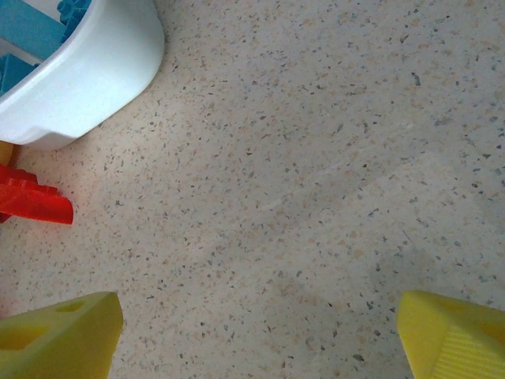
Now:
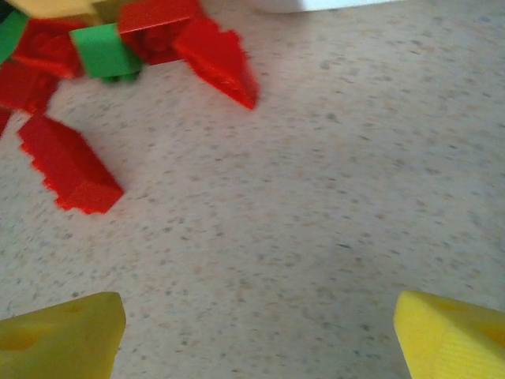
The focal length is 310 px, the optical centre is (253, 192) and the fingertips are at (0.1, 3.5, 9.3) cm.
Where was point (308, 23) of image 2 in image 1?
[89, 141]
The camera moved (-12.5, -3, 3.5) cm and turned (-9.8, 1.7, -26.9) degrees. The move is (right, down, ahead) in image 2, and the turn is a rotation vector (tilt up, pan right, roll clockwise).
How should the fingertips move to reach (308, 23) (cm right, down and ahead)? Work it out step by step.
In image 1: (89, 141)
Lens distortion: small
Without the rotation = (89, 141) rotated by (9.8, -1.7, 26.9) degrees = (123, 7)
Parallax in x = 123 - 308 = -185 px
Pixels from centre = 123 - 253 = -130 px
Depth = (focal length * move right - pixels from centre * move ahead) / parallax = (310 * (-12.5) - (-130) * 3.5) / (-185) = (-3875 - (-455)) / (-185) = -3420 / (-185) = 18.5 cm
Right of the camera = (x - centre x) * depth / focal length = (308 - 253) * 18.5 / 310 = 3.3 cm
Down from the camera = (y - centre y) * depth / focal length = (23 - 192) * 18.5 / 310 = -10.1 cm
From the fingertips = (right, down, depth) - fingertips = (3.3, -10.1, 18.5) - (0.1, 3.5, 9.3) = (3.2, -13.6, 9.2) cm
Between the fingers? no
